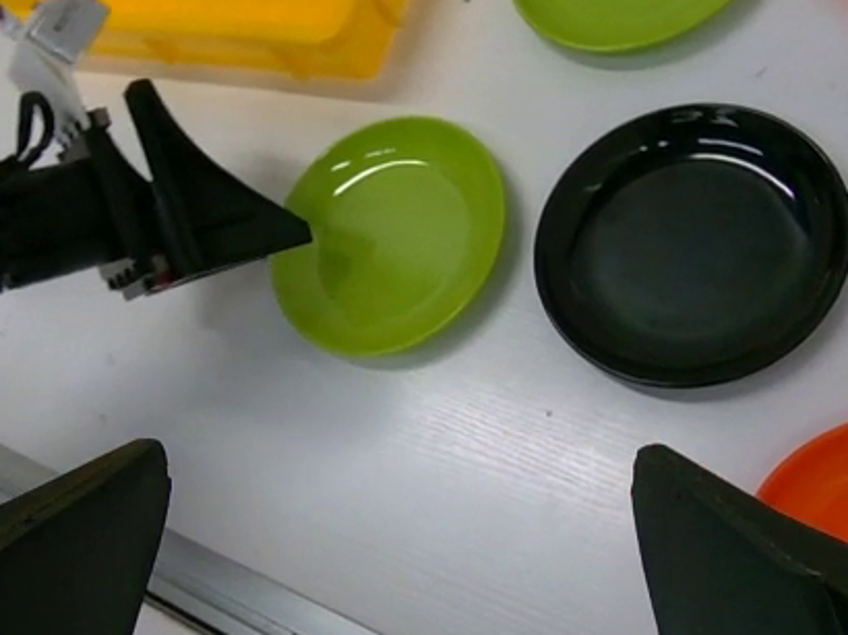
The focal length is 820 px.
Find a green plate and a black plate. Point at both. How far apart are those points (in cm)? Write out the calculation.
Green plate: at (402, 205), depth: about 48.8 cm
Black plate: at (695, 236), depth: about 40.9 cm
Difference across the image: about 15.4 cm
Depth difference = 48.8 - 40.9 = 7.9 cm
Straight-line distance = sqrt(difference across the image^2 + depth difference^2) = sqrt(15.4^2 + 7.9^2) = 17.3 cm
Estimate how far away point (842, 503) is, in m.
0.349
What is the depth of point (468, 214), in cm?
46.7
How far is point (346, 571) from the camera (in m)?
0.438
